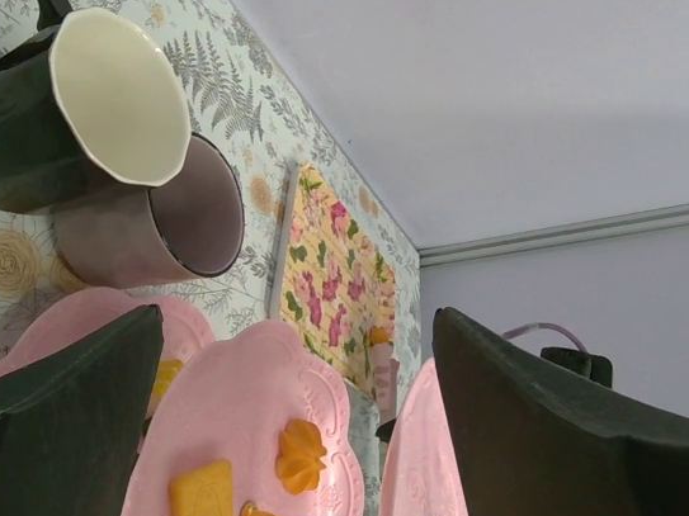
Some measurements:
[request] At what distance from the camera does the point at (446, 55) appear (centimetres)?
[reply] 65.1 centimetres
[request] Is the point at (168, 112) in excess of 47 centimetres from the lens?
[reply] no
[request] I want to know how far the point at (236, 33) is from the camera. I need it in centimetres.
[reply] 56.0 centimetres
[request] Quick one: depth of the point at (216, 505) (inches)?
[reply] 10.0 inches
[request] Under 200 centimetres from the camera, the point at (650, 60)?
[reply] yes
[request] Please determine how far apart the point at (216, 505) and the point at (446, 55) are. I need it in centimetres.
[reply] 56.4 centimetres
